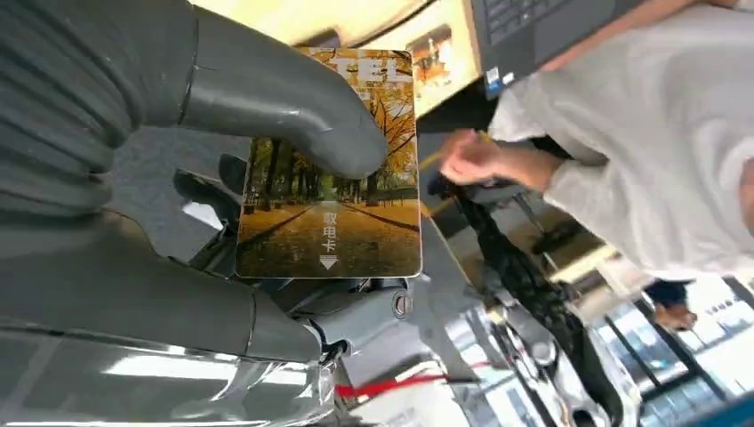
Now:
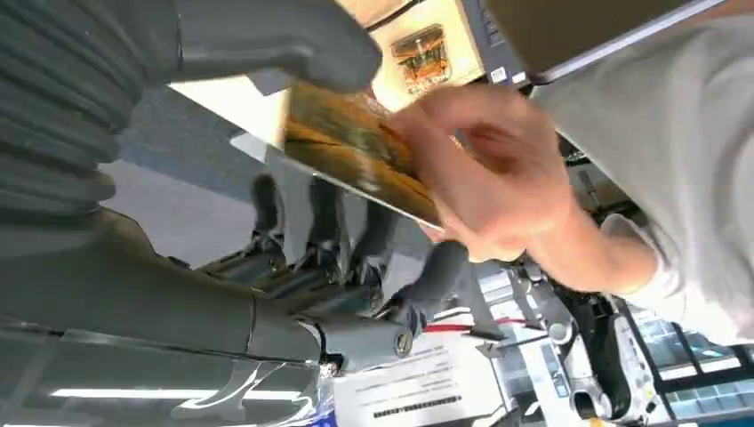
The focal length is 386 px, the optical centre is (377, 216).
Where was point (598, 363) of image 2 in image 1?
[585, 377]
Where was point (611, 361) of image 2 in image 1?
[595, 373]
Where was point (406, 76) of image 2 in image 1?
[417, 78]
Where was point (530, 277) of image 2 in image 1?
[503, 303]
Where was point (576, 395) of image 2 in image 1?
[574, 412]
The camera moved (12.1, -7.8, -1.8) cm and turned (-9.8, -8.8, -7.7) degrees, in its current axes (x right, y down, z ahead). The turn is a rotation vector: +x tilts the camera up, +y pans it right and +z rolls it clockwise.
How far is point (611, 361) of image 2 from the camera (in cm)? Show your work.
Same point in image 1: (595, 373)
Lens distortion: small
With the camera's turn undone = (595, 373) rotated by (9.8, 8.8, 7.7) degrees = (643, 344)
Disparity in x = 643 - 611 = 32 px
Pixels from centre = 643 - 377 = 266 px
Depth = (focal length × move right - pixels from centre × move ahead) / disparity = (386 × 12.1 - 266 × (-1.8)) / 32 = (4670.6 - (-478.8)) / 32 = 5149.4 / 32 = 160.9 cm
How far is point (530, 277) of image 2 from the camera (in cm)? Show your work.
Same point in image 1: (503, 303)
Lens distortion: small
With the camera's turn undone = (503, 303) rotated by (9.8, 8.8, 7.7) degrees = (559, 259)
Disparity in x = 559 - 530 = 29 px
Pixels from centre = 559 - 377 = 182 px
Depth = (focal length × move right - pixels from centre × move ahead) / disparity = (386 × 12.1 - 182 × (-1.8)) / 29 = (4670.6 - (-327.6)) / 29 = 4998.2 / 29 = 172.4 cm
